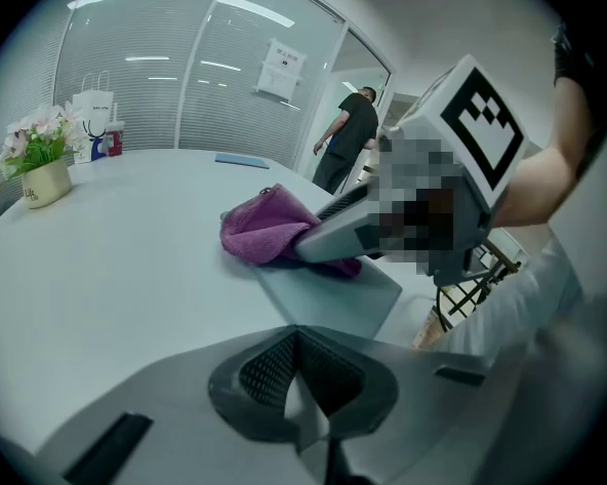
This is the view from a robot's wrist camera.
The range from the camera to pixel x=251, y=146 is 115.4 centimetres.
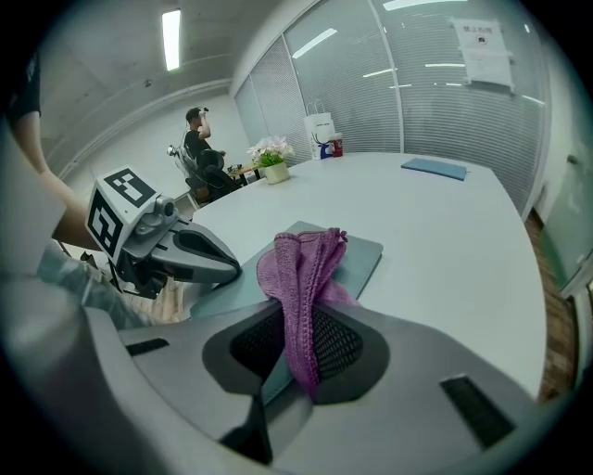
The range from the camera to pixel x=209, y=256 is 15.2 centimetres.
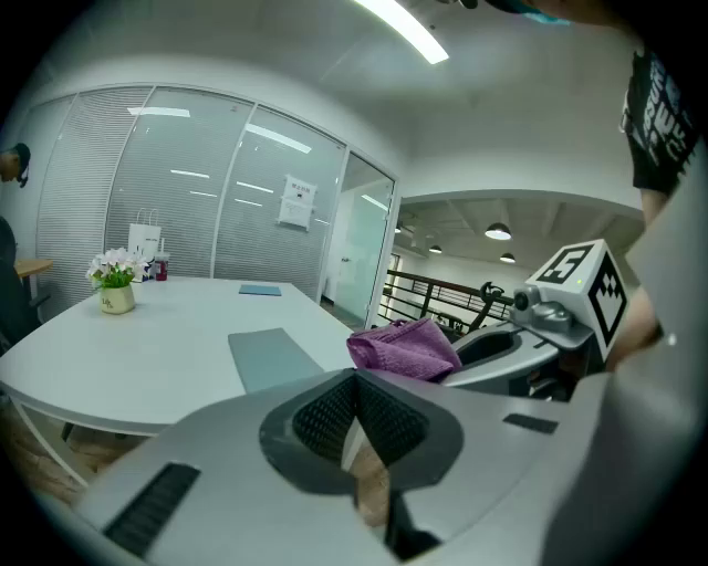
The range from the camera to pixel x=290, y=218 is 149.1 centimetres.
